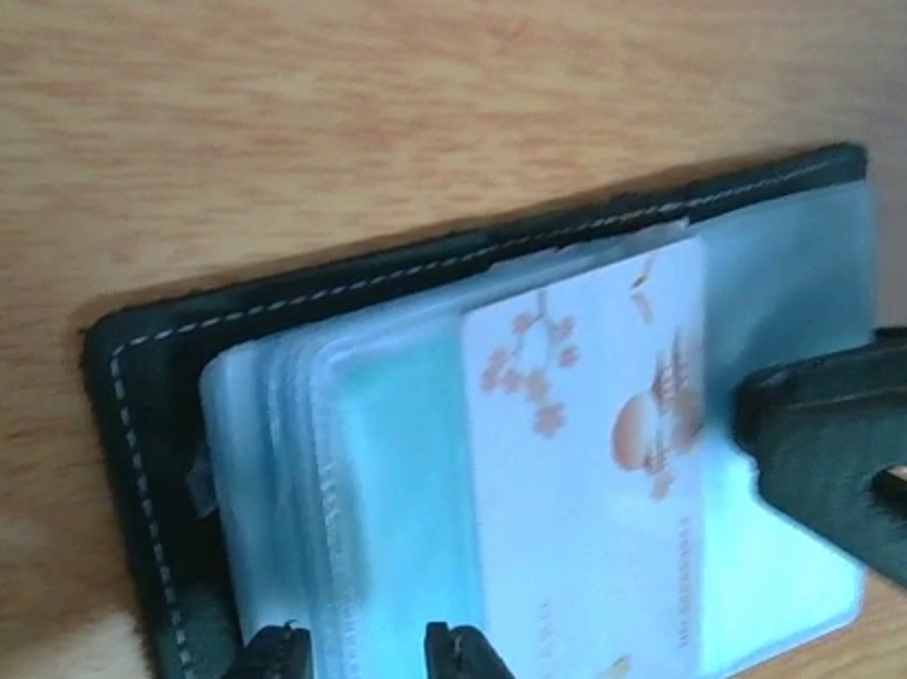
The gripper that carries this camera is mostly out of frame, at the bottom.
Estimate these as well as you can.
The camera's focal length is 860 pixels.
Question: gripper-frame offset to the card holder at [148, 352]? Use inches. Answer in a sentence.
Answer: From the current fingertip position, the card holder at [148, 352] is reached by moving 1.0 in left, 1.3 in up and 0.6 in forward.

